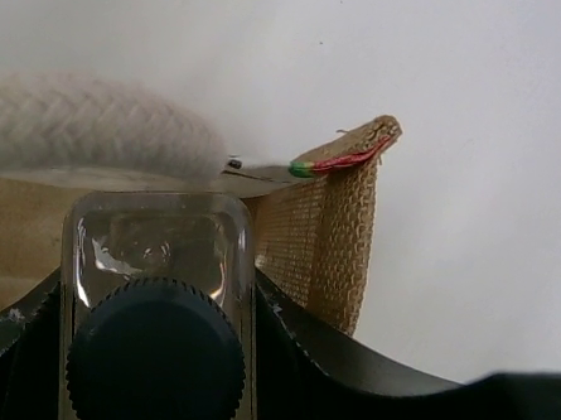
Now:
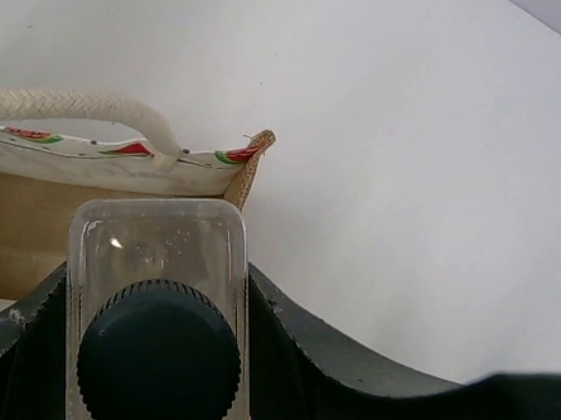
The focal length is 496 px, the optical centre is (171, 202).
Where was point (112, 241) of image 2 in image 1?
moved
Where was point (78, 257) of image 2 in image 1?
moved
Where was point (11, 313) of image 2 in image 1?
on the gripper
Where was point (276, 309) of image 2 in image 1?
on the gripper
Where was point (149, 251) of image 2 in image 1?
moved
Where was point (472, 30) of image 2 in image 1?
out of view
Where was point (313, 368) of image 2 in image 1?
on the gripper
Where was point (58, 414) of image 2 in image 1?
on the gripper
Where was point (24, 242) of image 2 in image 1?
out of view
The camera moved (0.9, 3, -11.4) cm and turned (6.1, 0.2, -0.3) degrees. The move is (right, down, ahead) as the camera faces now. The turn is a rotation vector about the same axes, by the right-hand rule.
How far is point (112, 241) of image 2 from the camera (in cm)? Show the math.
In image 1: it moved, so can't triangulate
Estimated depth ≈ 12.8 cm
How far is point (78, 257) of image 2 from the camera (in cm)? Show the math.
In image 1: it moved, so can't triangulate
Estimated depth ≈ 12.8 cm
